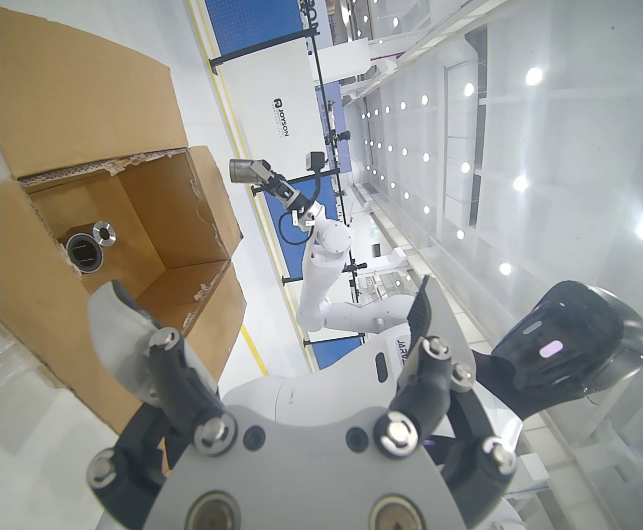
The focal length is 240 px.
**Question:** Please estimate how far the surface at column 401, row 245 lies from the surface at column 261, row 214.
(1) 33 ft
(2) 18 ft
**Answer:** (2) 18 ft

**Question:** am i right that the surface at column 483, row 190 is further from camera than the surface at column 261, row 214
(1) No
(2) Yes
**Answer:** (2) Yes

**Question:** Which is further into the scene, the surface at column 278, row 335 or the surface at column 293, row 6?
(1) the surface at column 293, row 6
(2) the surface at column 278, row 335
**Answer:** (2) the surface at column 278, row 335

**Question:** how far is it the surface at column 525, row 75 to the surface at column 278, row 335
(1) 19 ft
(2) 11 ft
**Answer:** (1) 19 ft

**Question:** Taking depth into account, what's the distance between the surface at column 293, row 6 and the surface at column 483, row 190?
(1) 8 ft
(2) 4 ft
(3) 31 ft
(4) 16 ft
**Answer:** (4) 16 ft

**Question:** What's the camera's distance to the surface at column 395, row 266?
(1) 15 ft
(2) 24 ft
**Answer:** (2) 24 ft

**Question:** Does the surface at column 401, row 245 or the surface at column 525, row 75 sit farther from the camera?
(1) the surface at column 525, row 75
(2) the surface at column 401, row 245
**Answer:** (2) the surface at column 401, row 245

